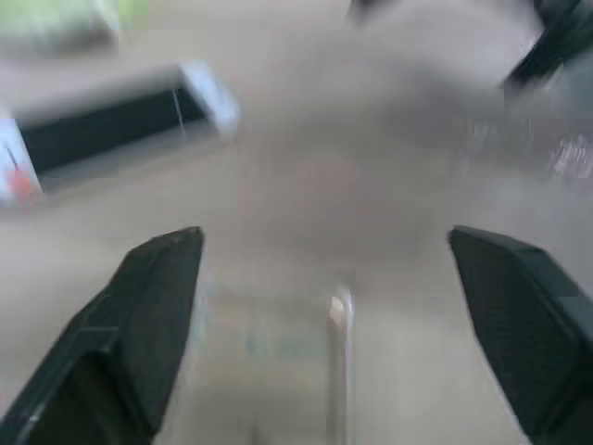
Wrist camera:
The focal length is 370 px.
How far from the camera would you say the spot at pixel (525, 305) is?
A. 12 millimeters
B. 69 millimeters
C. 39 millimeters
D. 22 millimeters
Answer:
B.
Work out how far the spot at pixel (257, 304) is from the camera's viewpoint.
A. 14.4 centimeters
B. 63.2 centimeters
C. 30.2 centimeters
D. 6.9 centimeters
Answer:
A.
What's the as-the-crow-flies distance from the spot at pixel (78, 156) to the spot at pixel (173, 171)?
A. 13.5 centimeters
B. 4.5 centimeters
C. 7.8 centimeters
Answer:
B.
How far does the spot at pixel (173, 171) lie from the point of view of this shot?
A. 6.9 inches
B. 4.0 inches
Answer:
A.
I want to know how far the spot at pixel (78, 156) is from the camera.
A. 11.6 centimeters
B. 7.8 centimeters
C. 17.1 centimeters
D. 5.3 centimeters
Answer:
C.
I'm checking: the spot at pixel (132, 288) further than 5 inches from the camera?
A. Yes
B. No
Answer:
B.
